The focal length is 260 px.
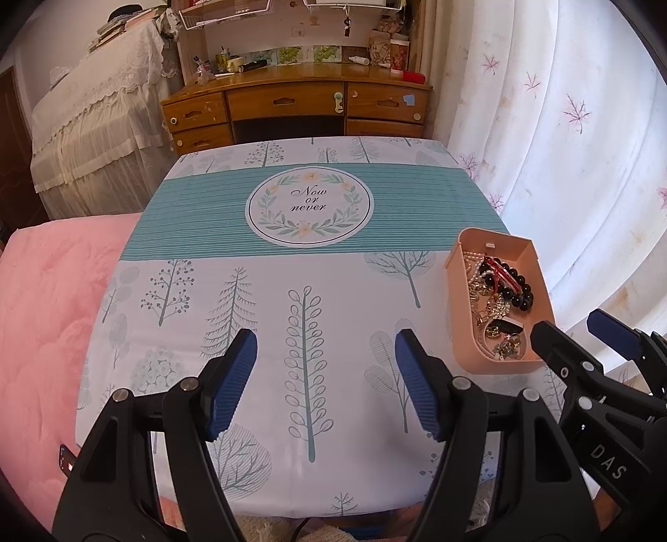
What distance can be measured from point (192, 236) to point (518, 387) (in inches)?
19.41

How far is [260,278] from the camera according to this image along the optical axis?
1.018 feet

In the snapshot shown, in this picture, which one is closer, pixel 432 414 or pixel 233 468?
pixel 432 414

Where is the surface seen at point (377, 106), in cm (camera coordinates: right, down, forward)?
(20.6, -62.8, 88.2)

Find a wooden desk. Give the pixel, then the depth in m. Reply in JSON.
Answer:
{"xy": [300, 109], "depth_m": 0.911}

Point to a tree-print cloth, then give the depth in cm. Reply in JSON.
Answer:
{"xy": [291, 271], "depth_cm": 31.7}

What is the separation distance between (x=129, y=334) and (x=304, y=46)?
5.104ft

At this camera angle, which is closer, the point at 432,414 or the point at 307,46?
the point at 432,414

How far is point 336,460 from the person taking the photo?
18.3cm

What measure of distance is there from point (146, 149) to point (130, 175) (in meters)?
0.201

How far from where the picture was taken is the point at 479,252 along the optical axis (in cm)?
31.8

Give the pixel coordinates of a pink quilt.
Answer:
(45, 300)

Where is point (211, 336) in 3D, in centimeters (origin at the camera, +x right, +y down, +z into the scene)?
(-13.0, 8.4, 26.1)

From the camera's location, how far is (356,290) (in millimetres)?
298

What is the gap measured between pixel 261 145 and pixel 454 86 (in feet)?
2.176

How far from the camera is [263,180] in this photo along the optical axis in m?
0.446

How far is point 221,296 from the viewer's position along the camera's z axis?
29.4cm

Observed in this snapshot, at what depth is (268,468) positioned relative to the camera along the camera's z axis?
0.575ft

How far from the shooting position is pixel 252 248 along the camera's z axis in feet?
1.119
